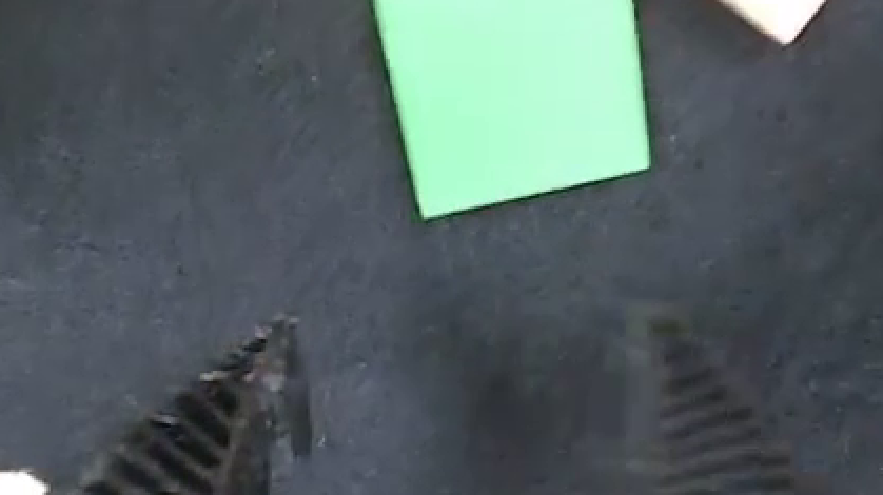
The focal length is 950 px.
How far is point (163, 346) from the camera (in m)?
0.17
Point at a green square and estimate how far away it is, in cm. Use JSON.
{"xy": [513, 45], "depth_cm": 14.3}
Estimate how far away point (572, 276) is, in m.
0.17
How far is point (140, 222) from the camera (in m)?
0.16
